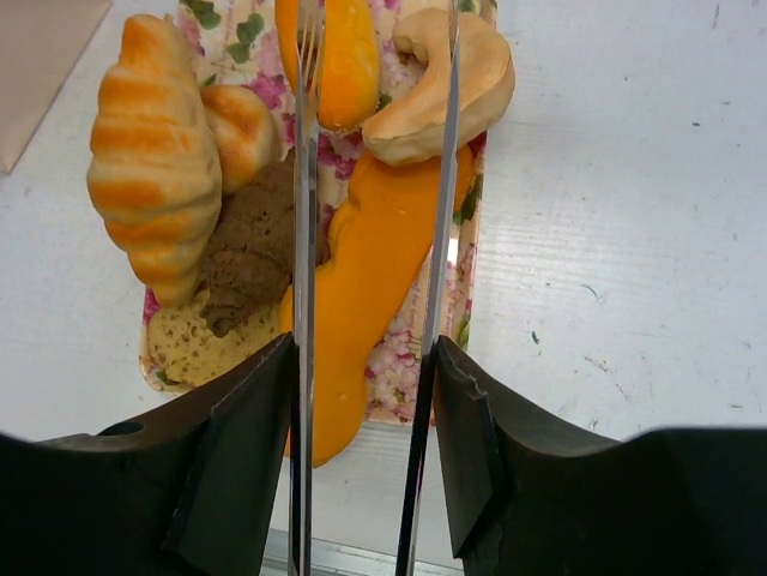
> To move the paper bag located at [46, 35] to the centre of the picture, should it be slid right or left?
right
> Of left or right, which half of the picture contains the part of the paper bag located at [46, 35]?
left
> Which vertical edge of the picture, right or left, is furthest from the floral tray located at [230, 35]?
right
